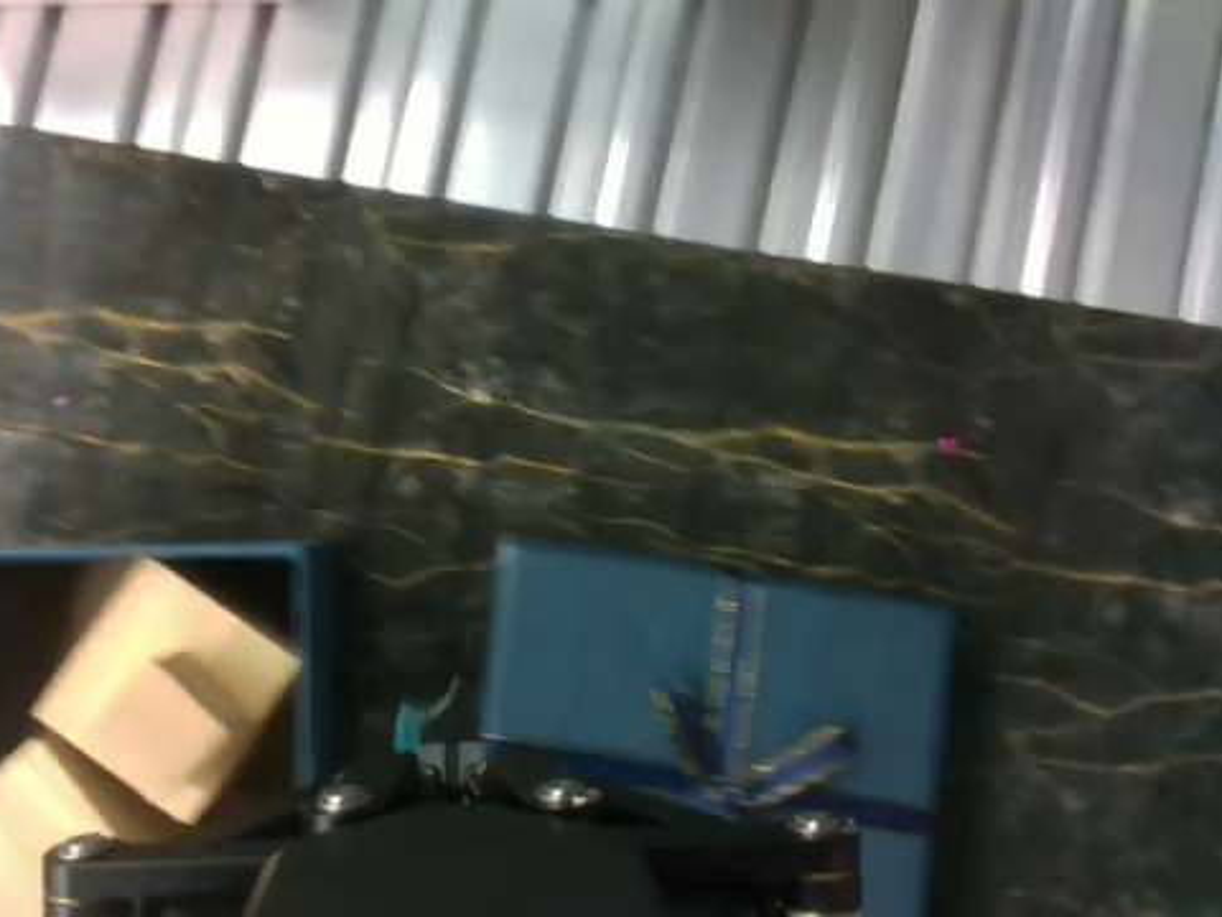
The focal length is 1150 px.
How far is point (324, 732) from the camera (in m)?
0.387
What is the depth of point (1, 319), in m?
0.427
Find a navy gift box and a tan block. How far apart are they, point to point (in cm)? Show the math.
Navy gift box: at (798, 658), depth ≈ 38.1 cm
Tan block: at (169, 686), depth ≈ 33.2 cm
Offset in the image plane ≈ 19.5 cm
Depth offset = 38.1 - 33.2 = 4.9 cm
Distance = √(offset in the image plane² + depth offset²) = √(19.5² + 4.9²) = 20.1 cm
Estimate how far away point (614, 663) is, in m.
0.382
